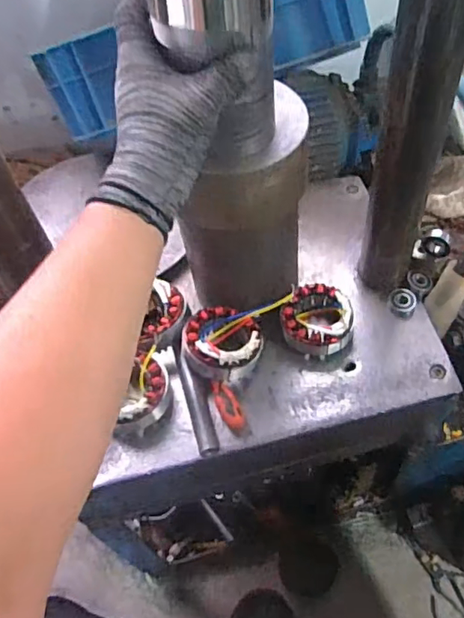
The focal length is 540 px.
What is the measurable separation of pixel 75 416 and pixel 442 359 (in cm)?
44.3

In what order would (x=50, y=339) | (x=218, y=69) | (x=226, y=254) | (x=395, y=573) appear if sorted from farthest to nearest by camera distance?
(x=395, y=573) > (x=226, y=254) > (x=218, y=69) > (x=50, y=339)

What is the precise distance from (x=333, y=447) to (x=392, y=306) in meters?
0.347

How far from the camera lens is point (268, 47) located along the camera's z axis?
1.364ft

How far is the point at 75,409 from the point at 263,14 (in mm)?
301

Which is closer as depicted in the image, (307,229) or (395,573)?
(307,229)

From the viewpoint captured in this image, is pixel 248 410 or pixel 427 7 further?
pixel 248 410

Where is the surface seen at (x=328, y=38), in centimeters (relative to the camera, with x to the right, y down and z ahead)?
(13.7, -36.4, 72.0)

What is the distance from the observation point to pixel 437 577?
0.869m

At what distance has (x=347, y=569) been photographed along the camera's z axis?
871 mm

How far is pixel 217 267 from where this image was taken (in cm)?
59.7

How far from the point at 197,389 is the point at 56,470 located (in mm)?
296

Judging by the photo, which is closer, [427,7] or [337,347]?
[427,7]

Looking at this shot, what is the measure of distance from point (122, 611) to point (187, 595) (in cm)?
10.5

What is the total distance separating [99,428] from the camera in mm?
345

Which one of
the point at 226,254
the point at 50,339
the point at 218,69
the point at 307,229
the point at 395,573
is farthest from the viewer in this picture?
the point at 395,573

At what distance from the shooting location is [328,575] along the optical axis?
2.857ft

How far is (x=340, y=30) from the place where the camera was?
71.9cm

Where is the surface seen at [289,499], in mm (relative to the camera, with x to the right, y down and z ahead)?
(105, 330, 908)

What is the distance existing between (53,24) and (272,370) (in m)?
0.734

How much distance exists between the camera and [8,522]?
291 mm

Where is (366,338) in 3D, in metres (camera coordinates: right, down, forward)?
(0.170, 0.039, 0.641)

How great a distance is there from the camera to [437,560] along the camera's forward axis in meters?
0.881
